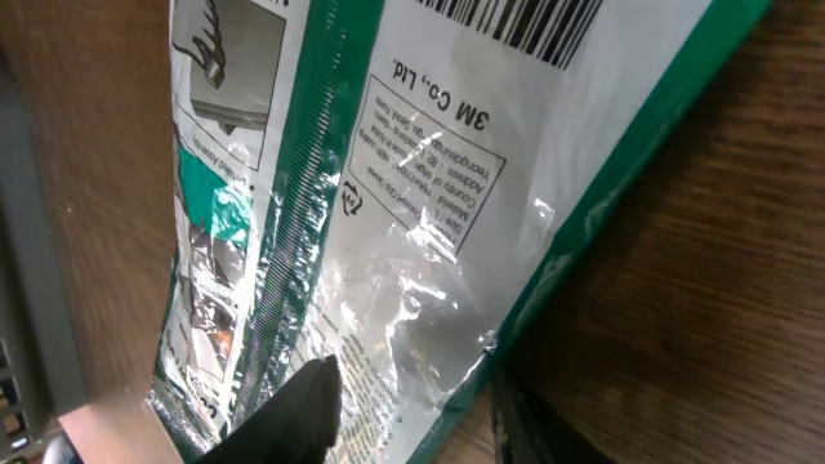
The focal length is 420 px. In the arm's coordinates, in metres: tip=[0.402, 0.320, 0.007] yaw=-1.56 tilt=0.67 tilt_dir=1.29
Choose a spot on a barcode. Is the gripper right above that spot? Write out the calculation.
Barcode: at (539, 26)
Spot straight below the gripper: (417, 376)
Error right in the picture ~ 0.025 m
Error up in the picture ~ 0.072 m
Picture right, in the arm's axes = (cos(yaw), sin(yaw)) = (cos(-1.56), sin(-1.56)) = (0.011, -1.000)
Picture up, in the arm's axes = (-sin(yaw), cos(yaw)) = (1.000, 0.011)
Move = error right * picture right + error up * picture up = 0.025 * (0.011, -1.000) + 0.072 * (1.000, 0.011) = (0.072, -0.024) m
Target = tip + move = (0.402, 0.320) + (0.072, -0.024) = (0.474, 0.296) m
Distance to move = sqrt(0.072**2 + (-0.024)**2) = 0.076 m
Lined up (within 0.02 m)? 0.076 >= 0.02, so no
